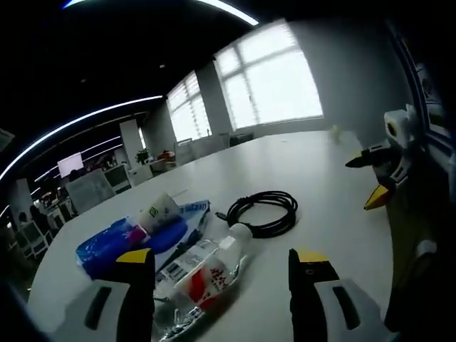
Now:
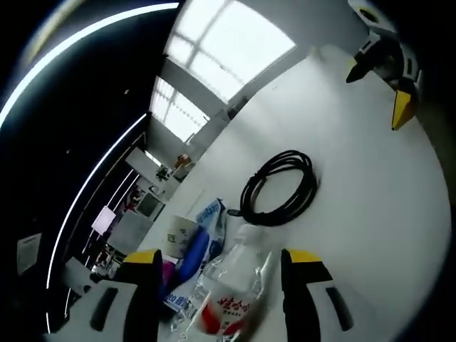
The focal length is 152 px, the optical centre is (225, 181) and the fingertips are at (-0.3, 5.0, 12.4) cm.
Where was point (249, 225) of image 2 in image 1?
[242, 225]
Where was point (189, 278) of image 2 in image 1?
[161, 252]
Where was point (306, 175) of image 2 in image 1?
[289, 214]
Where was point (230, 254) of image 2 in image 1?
[225, 239]
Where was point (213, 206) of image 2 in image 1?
[200, 205]
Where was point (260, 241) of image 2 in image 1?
[246, 241]
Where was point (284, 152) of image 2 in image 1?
[278, 192]
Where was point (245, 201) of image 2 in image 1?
[232, 212]
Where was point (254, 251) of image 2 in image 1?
[240, 245]
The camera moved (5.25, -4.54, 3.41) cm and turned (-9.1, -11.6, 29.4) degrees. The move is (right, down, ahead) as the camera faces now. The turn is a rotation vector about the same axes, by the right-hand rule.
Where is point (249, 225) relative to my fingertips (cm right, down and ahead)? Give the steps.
Same point in image 1: (242, 225)
Lens distortion: small
Corrected for the turn = (242, 225) rotated by (9.1, 11.6, -29.4) degrees = (286, 180)
Disparity in y = 180 − 225 = -45 px
Pixels from centre = 180 − 181 = -1 px
Depth = (focal length × move down − pixels from centre × move ahead) / disparity = (152 × (-4.54) − (-1) × 3.41) / (-45) = (-690.08 − (-3.41)) / (-45) = -686.67 / (-45) = 15.3 cm
Right of the camera ≈ 2.5 cm
Down from the camera ≈ 4.7 cm
Offset = (right, down, depth) − fingertips = (2.5, 4.7, 15.3) − (-0.3, 5.0, 12.4) = (2.8, -0.3, 2.9) cm
Between the fingers? no
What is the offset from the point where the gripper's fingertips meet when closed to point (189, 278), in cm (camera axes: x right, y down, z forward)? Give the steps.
Same point in image 1: (161, 252)
Lens distortion: too large to triangulate
Depth by eye ≈ 20.2 cm
Right of the camera ≈ -5.8 cm
Down from the camera ≈ 15.6 cm
Offset = (right, down, depth) − fingertips = (-5.8, 15.6, 20.2) − (-0.3, 5.0, 12.4) = (-5.5, 10.6, 7.8) cm
Between the fingers? no
